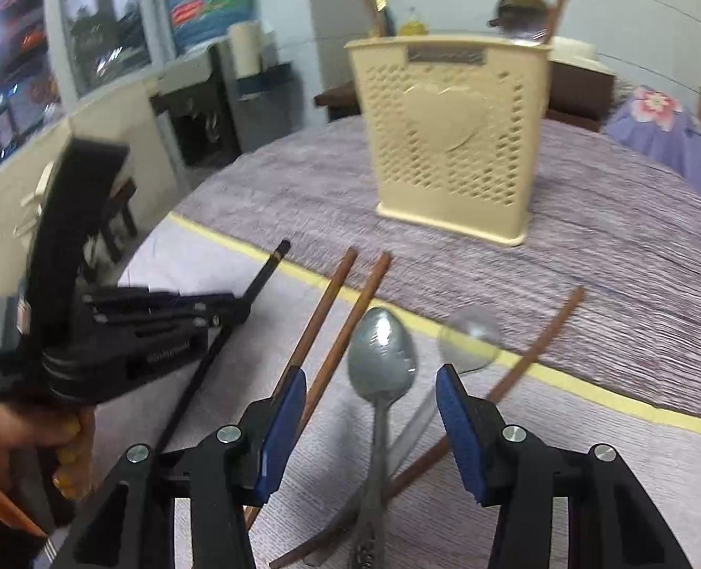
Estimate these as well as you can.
the spot at (279, 454) depth (centimeters): 7.7
line length the spot at (330, 527) to the spot at (499, 114) (centimeters): 24.7
the spot at (499, 114) z distance from camera (centimeters): 16.8
lens-to-spot at (330, 527) distance (centimeters): 11.5
the spot at (154, 209) z distance from camera (centimeters): 98.9
farther target (the spot at (342, 227), the spot at (518, 257)): spot at (342, 227)
camera depth of the spot at (429, 479) (centimeters): 12.6
distance between the spot at (154, 209) and the spot at (429, 479) (centimeters): 119.8
